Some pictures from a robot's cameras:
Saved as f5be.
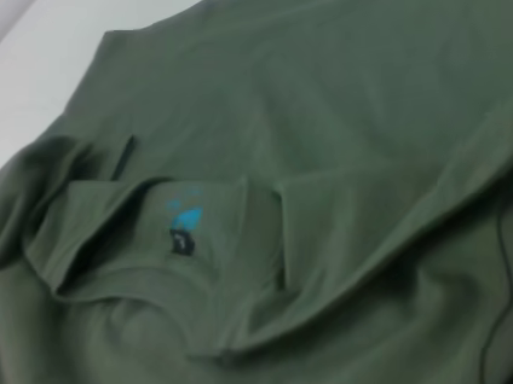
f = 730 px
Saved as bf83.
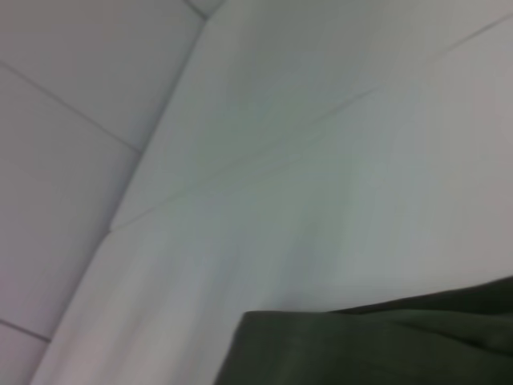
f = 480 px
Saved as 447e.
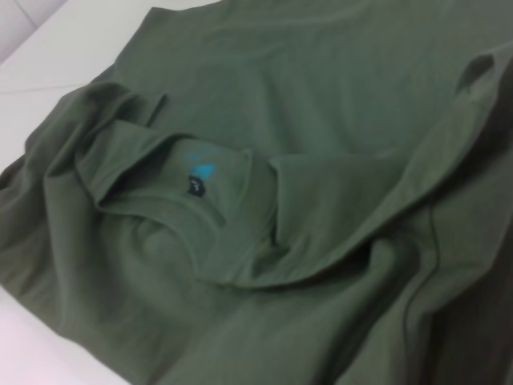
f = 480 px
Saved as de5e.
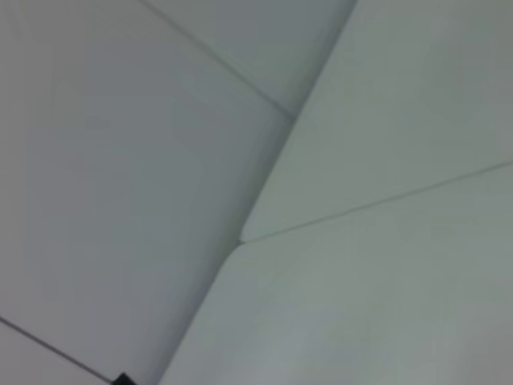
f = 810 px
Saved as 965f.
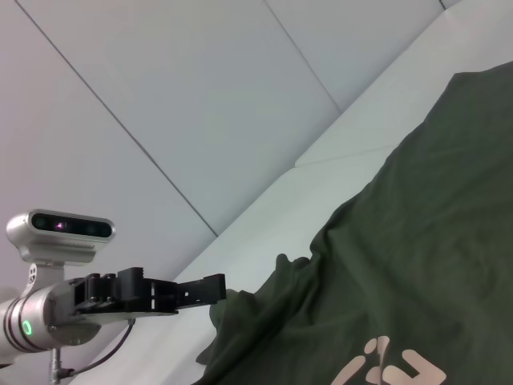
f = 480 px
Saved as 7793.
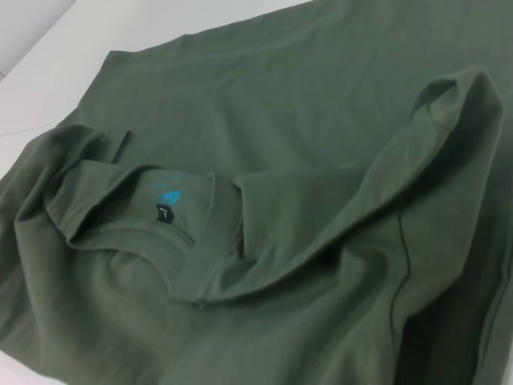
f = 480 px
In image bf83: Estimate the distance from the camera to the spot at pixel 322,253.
36.5 centimetres
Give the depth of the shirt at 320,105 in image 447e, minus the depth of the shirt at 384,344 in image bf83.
10.2 centimetres
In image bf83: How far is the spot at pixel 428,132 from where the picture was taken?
34.9 centimetres
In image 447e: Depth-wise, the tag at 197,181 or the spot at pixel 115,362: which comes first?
the spot at pixel 115,362
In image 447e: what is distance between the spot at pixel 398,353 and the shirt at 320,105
21.0 centimetres
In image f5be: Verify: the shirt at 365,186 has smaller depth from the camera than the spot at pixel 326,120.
yes
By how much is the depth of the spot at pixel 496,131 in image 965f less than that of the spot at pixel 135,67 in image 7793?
10.2 centimetres
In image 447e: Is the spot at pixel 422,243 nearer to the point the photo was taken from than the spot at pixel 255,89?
yes
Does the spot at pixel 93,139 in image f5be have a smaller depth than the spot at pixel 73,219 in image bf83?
yes
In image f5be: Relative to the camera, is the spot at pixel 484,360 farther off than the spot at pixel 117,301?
no
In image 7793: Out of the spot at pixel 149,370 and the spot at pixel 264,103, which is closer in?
the spot at pixel 149,370
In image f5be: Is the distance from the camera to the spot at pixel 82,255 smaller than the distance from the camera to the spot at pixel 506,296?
no
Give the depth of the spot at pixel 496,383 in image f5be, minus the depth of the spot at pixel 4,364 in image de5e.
-59.9 centimetres
